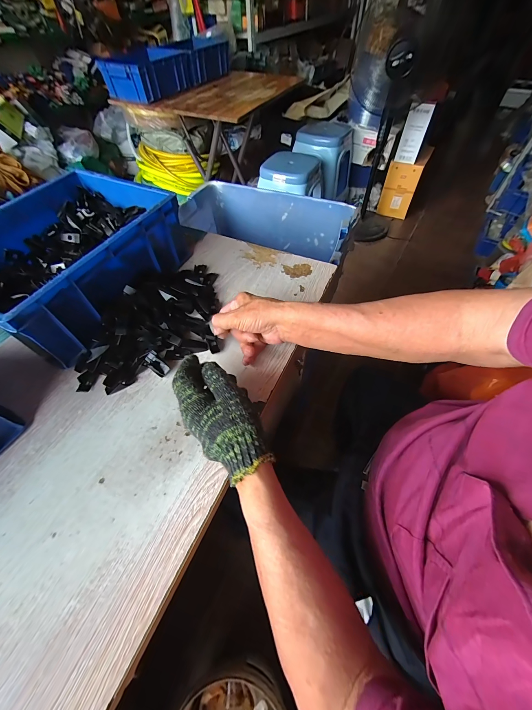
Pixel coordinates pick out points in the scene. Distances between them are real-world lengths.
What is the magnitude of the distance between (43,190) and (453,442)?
76.5 cm

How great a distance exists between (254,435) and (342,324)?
17.4cm

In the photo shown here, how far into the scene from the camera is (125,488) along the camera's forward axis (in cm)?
33.0

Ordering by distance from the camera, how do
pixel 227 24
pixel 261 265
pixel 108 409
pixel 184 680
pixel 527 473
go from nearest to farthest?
pixel 527 473 → pixel 108 409 → pixel 261 265 → pixel 184 680 → pixel 227 24

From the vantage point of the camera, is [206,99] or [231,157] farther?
[231,157]

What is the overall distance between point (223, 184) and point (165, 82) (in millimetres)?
866

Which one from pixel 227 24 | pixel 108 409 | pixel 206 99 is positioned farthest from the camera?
pixel 227 24

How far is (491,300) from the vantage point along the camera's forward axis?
0.927 ft

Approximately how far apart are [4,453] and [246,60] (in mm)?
2244

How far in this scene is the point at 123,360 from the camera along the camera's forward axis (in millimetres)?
429

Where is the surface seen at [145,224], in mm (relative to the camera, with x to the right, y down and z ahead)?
(-199, -215, 447)

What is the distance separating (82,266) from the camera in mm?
383

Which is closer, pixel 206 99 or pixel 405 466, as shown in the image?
pixel 405 466

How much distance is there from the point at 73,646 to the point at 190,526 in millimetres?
134

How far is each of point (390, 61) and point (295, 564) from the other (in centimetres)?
180.4

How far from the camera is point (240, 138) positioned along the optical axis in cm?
189.8

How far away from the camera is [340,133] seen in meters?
1.683

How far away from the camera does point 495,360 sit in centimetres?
29.8

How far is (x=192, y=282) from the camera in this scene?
0.511 m

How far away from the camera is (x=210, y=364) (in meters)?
0.334

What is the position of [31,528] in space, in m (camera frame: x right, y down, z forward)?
(-0.266, 0.197, 0.307)

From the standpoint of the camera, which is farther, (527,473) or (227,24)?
(227,24)

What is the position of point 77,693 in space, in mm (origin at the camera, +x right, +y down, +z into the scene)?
(-165, 296, 237)
